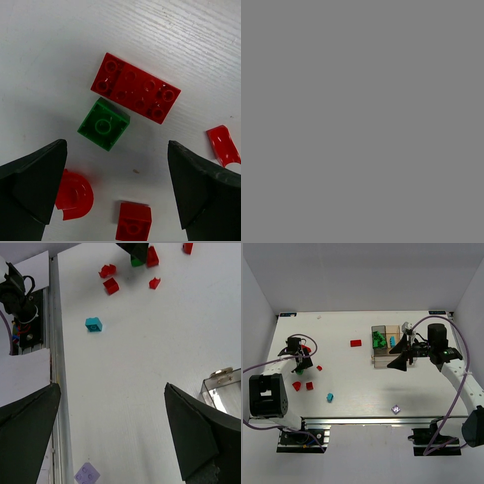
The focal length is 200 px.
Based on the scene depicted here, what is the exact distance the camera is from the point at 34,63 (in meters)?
0.172

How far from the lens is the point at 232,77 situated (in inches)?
6.36

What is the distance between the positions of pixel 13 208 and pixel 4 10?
0.517 feet

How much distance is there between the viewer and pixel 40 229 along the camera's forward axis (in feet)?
0.345

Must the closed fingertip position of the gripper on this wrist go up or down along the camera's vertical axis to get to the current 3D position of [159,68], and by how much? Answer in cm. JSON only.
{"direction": "up", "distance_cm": 6.2}

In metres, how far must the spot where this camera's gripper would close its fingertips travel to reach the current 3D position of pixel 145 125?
0.043

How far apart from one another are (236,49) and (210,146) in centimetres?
8.6

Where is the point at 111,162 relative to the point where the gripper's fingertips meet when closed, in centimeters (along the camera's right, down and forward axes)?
(-0.6, 2.3, 4.6)

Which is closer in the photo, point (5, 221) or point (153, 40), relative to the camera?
point (5, 221)

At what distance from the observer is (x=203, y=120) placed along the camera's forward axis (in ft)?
0.572

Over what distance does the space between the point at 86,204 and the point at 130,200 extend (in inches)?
1.82

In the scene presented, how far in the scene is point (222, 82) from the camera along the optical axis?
0.163 meters

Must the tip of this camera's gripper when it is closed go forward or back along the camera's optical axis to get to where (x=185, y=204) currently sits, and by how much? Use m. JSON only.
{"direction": "back", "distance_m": 0.045}

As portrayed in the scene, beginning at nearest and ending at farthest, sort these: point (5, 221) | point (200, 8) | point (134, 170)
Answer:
point (5, 221), point (200, 8), point (134, 170)

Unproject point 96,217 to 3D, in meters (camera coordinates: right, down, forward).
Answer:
(-0.027, 0.108, 0.218)

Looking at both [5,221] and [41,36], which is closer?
[5,221]

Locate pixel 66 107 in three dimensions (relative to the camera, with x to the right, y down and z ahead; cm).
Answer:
(-5.0, -1.2, 18.1)

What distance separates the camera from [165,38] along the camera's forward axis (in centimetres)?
15.7

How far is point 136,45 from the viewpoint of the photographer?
16.0 cm

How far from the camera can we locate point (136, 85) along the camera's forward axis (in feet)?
0.497

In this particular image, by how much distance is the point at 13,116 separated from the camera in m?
0.189

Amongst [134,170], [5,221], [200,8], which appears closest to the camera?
[5,221]

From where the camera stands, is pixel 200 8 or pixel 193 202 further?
pixel 200 8

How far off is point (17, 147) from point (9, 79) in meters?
0.068

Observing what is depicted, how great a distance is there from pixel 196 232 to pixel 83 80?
5.42 inches

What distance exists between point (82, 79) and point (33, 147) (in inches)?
3.38

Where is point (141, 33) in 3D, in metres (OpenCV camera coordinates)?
(0.017, -0.069, 0.157)
